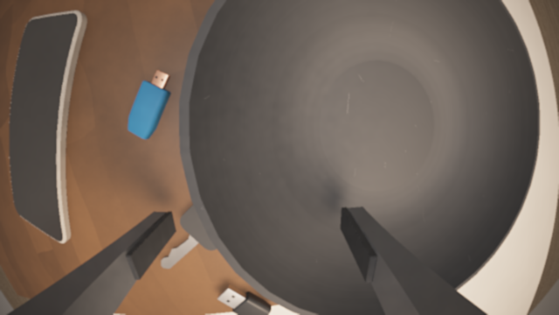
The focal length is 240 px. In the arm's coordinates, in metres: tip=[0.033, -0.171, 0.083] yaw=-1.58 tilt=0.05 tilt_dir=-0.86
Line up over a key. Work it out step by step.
Key: pixel (194, 238)
Going straight down, the gripper lands at: (256, 208)
Gap right in the image ≈ -0.033 m
Gap up in the image ≈ -0.015 m
Image right, in the arm's axes = (cos(yaw), sin(yaw)) = (cos(-1.58), sin(-1.58)) = (-0.009, -1.000)
Image up, in the arm's axes = (-sin(yaw), cos(yaw)) = (1.000, -0.009)
Move = gap right × image right + gap up × image up = -0.033 × (-0.009, -1.000) + (-0.015) × (1.000, -0.009) = (-0.015, 0.033) m
Target = tip + move = (0.033, -0.171) + (-0.015, 0.033) = (0.018, -0.138) m
Length of the move = √((-0.015)² + 0.033²) = 0.036 m
Lined up before the move (within 0.02 m)? 0.036 ≥ 0.02, so no
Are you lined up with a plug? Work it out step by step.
Plug: pixel (149, 106)
Going straight down, the gripper lands at: (256, 208)
Gap right in the image ≈ -0.045 m
Gap up in the image ≈ 0.053 m
Image right, in the arm's axes = (cos(yaw), sin(yaw)) = (cos(-1.58), sin(-1.58)) = (-0.009, -1.000)
Image up, in the arm's axes = (-sin(yaw), cos(yaw)) = (1.000, -0.009)
Move = gap right × image right + gap up × image up = -0.045 × (-0.009, -1.000) + 0.053 × (1.000, -0.009) = (0.053, 0.045) m
Target = tip + move = (0.033, -0.171) + (0.053, 0.045) = (0.086, -0.126) m
Length of the move = √(0.053² + 0.045²) = 0.070 m
Lined up (within 0.02 m)? 0.070 ≥ 0.02, so no
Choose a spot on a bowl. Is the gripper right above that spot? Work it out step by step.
Bowl: pixel (355, 136)
Going straight down, the gripper lands at: (256, 208)
Gap right in the image ≈ 0.048 m
Gap up in the image ≈ 0.033 m
Image right, in the arm's axes = (cos(yaw), sin(yaw)) = (cos(-1.58), sin(-1.58)) = (-0.009, -1.000)
Image up, in the arm's axes = (-sin(yaw), cos(yaw)) = (1.000, -0.009)
Move = gap right × image right + gap up × image up = 0.048 × (-0.009, -1.000) + 0.033 × (1.000, -0.009) = (0.033, -0.048) m
Target = tip + move = (0.033, -0.171) + (0.033, -0.048) = (0.066, -0.219) m
Length of the move = √(0.033² + (-0.048)²) = 0.058 m
Lined up (within 0.02 m)? 0.058 ≥ 0.02, so no
